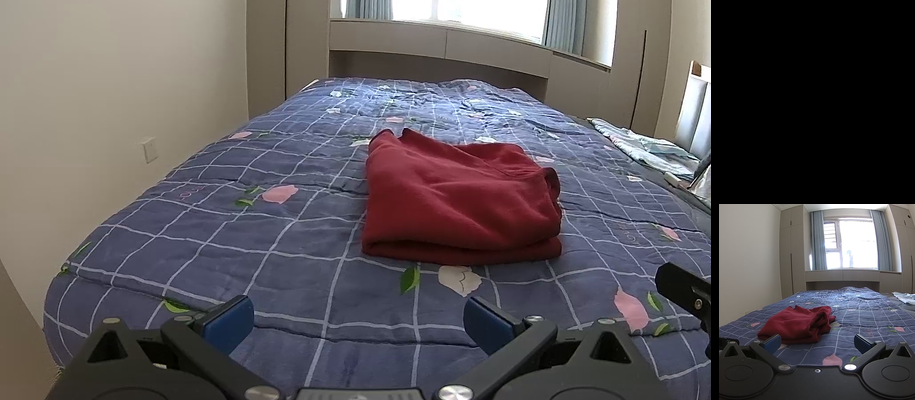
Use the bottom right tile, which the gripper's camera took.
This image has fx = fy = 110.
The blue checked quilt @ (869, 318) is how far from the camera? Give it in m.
Around 0.45 meters

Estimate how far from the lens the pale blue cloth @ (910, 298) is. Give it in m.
Around 0.87 meters

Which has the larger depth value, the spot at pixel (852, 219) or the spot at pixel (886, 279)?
The spot at pixel (852, 219)

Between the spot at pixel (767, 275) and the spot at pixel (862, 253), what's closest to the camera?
The spot at pixel (767, 275)

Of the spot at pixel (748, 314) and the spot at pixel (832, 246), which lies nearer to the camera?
The spot at pixel (748, 314)

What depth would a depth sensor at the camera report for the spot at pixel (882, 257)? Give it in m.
Around 2.02 meters

